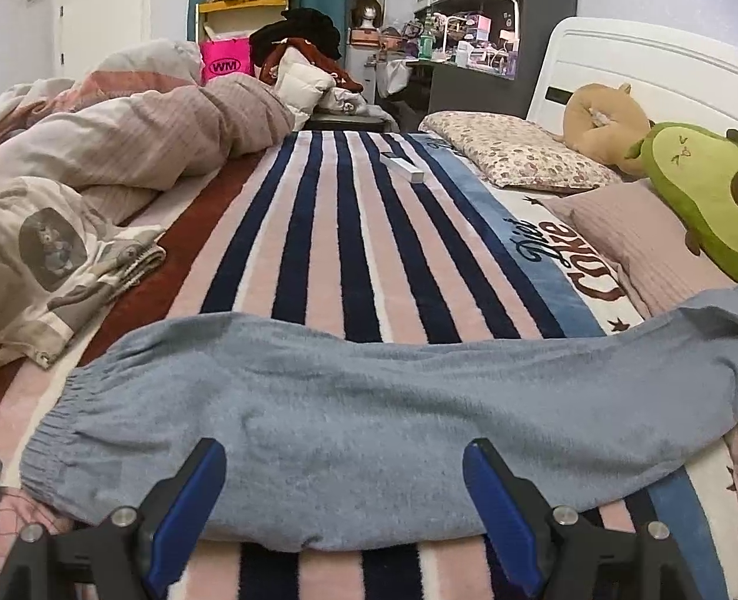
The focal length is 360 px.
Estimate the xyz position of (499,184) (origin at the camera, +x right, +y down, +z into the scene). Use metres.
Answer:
(0.276, -0.249, 0.702)

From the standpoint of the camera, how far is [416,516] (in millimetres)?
171

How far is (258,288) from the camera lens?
14.06 inches

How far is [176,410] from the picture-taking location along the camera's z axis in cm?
17.7

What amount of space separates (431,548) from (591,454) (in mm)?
132

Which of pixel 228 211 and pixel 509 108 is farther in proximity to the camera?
pixel 509 108

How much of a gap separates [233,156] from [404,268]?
0.539 meters

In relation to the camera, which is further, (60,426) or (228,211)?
(228,211)

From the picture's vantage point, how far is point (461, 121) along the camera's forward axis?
40.08 inches

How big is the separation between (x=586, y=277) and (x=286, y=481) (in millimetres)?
466

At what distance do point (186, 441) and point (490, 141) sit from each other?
902mm

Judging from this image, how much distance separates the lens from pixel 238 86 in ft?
2.080

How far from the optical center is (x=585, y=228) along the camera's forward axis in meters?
0.542

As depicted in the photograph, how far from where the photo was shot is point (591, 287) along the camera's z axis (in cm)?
42.9

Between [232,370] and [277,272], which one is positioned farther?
[277,272]

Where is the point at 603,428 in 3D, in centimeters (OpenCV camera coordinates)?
(17.2, 8.6, 20.9)

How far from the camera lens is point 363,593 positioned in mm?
142

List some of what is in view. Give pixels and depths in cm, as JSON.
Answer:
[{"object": "bed", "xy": [324, 225], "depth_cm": 48.8}]
